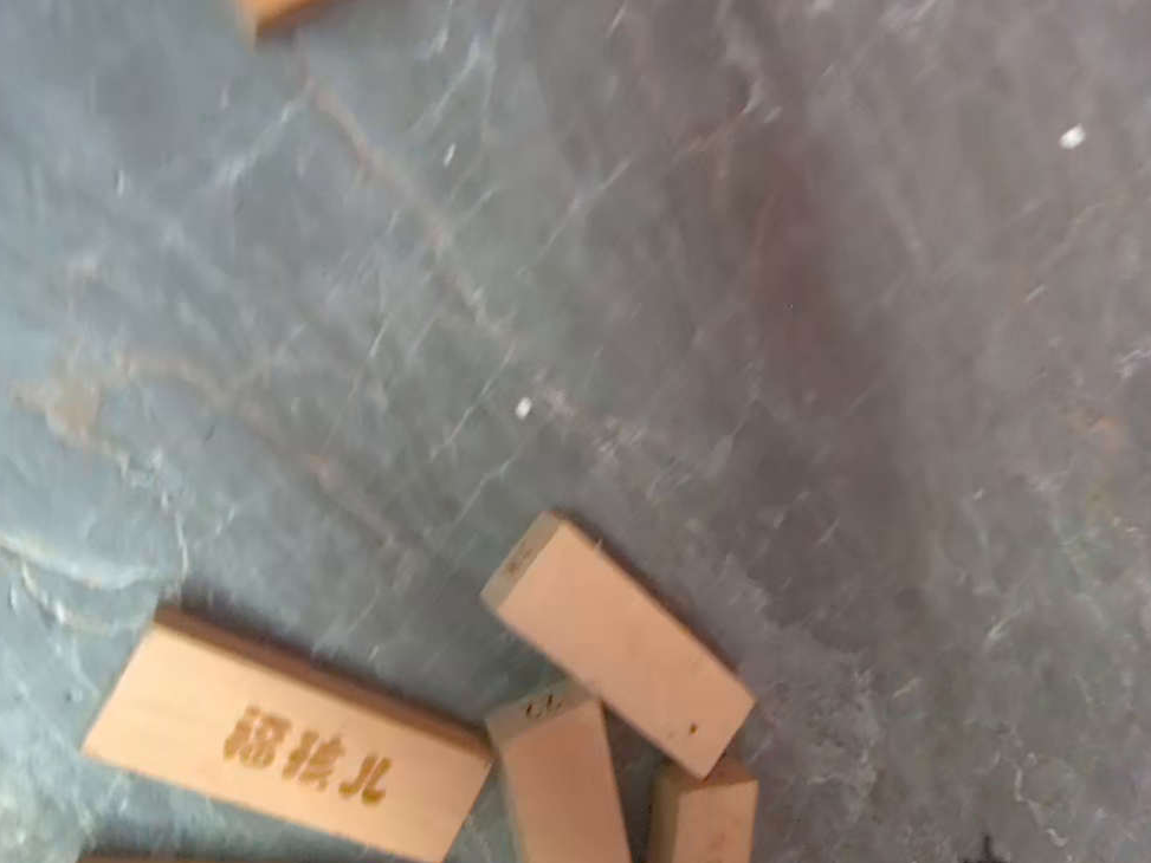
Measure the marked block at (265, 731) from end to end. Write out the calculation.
Real span ~ 7.4 cm
Edge pixels: (118, 679), (471, 806)
Apparent span = sqrt((471 - 118)**2 + (806 - 679)**2) = 375 px
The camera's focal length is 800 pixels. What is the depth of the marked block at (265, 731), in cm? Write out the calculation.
Distance = focal length * real span / apparent span = 800 * 7.4 / 375 = 15.8 cm
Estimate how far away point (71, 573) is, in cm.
14.9
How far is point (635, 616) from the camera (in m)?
0.191
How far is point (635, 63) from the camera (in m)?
0.187
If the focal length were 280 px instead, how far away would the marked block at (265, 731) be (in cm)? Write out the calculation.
Distance = focal length * real span / apparent span = 280 * 7.4 / 375 = 5.5 cm
